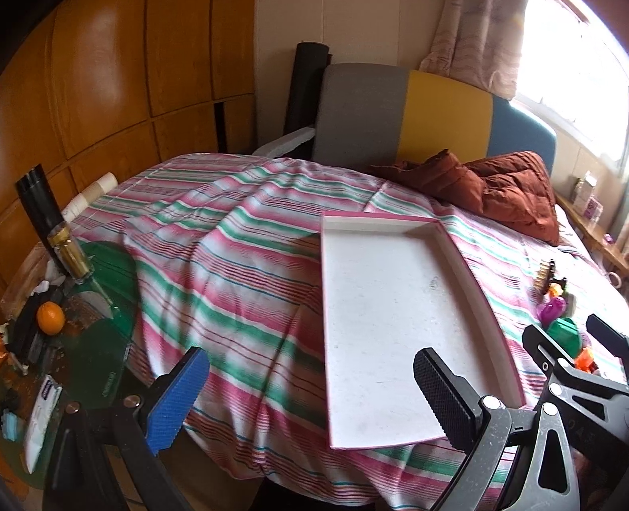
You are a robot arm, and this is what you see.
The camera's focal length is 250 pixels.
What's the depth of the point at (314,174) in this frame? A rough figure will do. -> 53 cm
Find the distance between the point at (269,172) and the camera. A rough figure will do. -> 53 cm
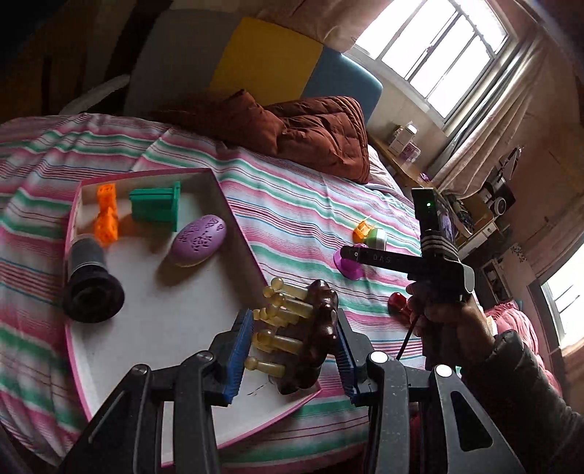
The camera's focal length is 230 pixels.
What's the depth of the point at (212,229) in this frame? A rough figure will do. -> 22 cm
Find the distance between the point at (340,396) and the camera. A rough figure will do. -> 20 cm
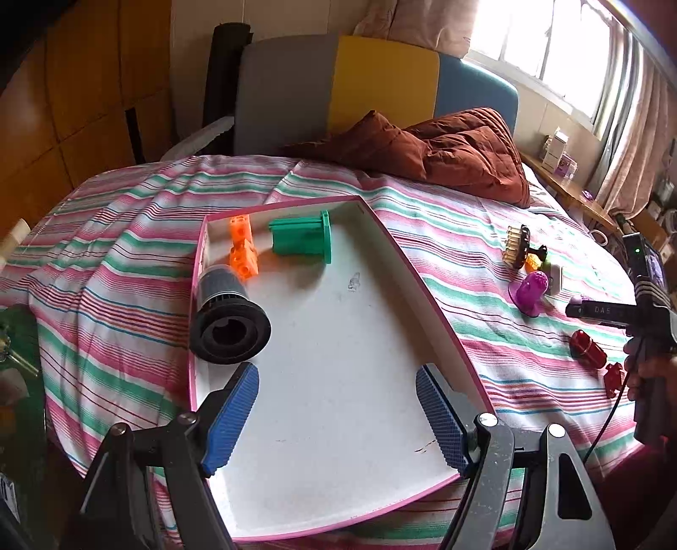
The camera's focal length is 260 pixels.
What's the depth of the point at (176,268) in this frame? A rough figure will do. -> 25 cm
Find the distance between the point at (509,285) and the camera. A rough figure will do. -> 28 cm
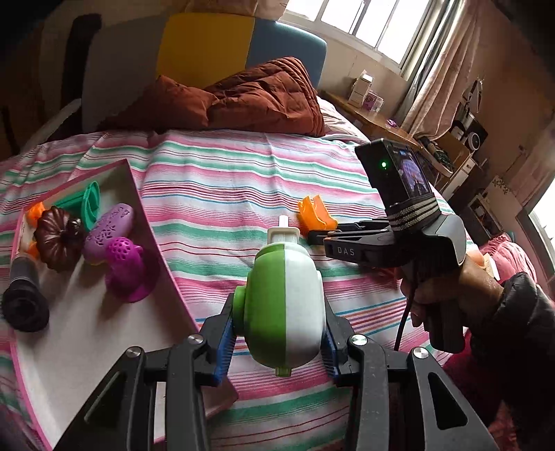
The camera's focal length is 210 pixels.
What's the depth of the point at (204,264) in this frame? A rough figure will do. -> 20 cm
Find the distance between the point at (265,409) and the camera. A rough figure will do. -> 13 cm
